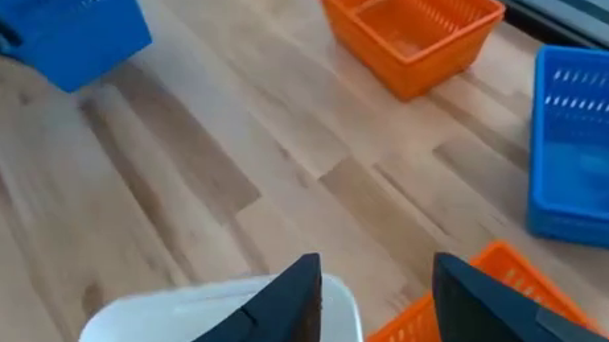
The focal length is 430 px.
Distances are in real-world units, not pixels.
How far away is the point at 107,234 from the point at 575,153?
1.309ft

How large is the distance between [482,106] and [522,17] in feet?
0.411

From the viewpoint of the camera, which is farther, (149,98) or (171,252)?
(149,98)

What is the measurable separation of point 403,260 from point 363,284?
0.035 metres

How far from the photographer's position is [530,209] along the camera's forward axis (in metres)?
0.282

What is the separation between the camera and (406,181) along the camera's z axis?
1.171 ft

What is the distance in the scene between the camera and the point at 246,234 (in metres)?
0.350

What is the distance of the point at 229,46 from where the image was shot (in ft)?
1.613

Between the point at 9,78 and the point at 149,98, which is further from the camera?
the point at 9,78

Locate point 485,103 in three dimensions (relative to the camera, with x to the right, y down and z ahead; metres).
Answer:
(0.170, -0.063, 0.393)

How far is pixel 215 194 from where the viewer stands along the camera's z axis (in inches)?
14.87

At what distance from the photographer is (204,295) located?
8.84 inches

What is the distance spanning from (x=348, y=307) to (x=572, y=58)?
0.900 feet

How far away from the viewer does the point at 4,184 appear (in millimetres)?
421

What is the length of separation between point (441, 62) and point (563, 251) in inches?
7.45

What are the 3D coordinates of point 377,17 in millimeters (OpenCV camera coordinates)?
(82, -170, 482)

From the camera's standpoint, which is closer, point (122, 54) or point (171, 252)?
point (171, 252)

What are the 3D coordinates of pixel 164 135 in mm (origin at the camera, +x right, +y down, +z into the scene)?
(-134, -34, 428)

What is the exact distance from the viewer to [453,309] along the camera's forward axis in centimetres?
8.6

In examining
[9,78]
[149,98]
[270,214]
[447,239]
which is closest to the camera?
[447,239]

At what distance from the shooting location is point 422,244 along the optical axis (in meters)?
0.321

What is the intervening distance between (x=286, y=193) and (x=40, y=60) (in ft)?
0.865

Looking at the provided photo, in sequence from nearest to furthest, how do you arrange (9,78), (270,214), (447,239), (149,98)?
1. (447,239)
2. (270,214)
3. (149,98)
4. (9,78)
